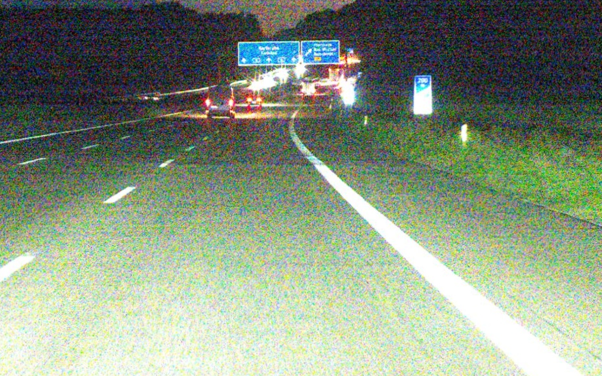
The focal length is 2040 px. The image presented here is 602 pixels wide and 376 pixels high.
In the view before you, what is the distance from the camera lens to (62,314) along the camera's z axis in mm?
15129

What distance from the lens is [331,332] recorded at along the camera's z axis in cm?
1425

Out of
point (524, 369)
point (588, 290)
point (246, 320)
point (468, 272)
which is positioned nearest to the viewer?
point (524, 369)

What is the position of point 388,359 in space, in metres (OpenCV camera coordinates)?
(0.54, 1.06, 12.73)

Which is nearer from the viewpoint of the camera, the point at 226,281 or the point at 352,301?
the point at 352,301

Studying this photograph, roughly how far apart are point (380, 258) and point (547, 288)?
3618 millimetres

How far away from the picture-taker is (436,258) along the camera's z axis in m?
21.3

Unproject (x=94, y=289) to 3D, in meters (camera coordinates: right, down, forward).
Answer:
(-1.75, 0.85, 17.25)

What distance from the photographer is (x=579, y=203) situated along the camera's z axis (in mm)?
32622

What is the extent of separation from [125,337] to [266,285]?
168 inches

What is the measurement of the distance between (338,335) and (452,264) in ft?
21.2

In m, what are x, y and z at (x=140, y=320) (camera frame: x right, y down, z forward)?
(-1.16, 0.96, 14.82)

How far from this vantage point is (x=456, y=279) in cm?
1892

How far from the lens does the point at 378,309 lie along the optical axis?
1600 cm

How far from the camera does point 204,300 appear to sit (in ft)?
54.0

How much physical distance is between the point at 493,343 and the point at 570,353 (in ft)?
2.22

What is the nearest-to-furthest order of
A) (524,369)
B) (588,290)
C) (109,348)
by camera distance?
(524,369), (109,348), (588,290)

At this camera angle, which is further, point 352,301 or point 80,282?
point 80,282

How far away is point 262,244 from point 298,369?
1108 centimetres

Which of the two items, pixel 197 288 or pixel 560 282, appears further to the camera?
pixel 560 282

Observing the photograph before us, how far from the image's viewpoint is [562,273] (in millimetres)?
19616

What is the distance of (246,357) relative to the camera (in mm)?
12779

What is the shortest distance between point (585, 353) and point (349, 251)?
9150mm
